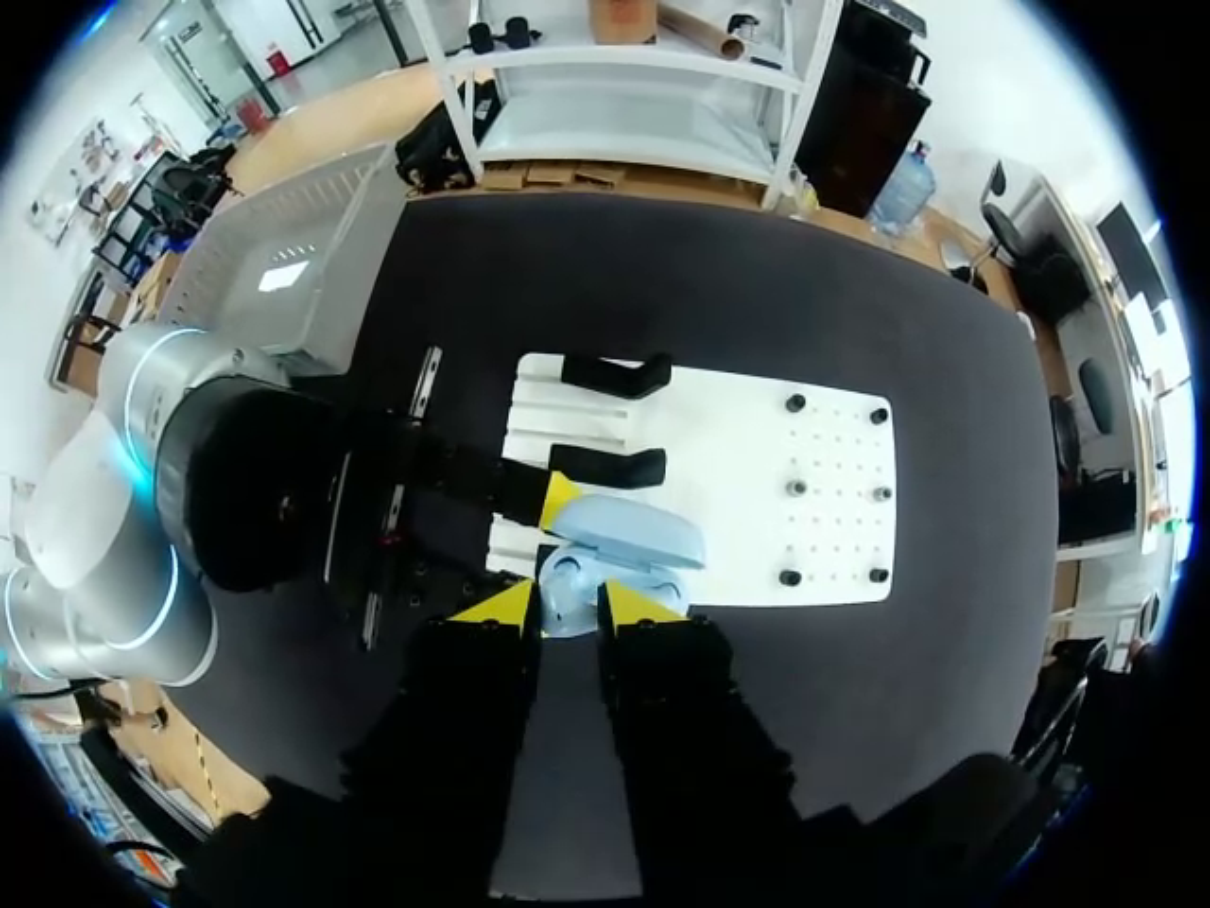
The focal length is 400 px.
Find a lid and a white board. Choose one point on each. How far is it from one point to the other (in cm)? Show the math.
Lid: pixel (639, 534), depth ≈ 11.2 cm
White board: pixel (728, 434), depth ≈ 25.8 cm
Gap across the image ≈ 8.8 cm
Depth gap = 25.8 − 11.2 = 14.6 cm
Distance = √(gap across the image² + depth gap²) = √(8.8² + 14.6²) = 17.0 cm
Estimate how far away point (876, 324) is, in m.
0.279
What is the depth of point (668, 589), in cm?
12.1
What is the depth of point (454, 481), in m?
0.141
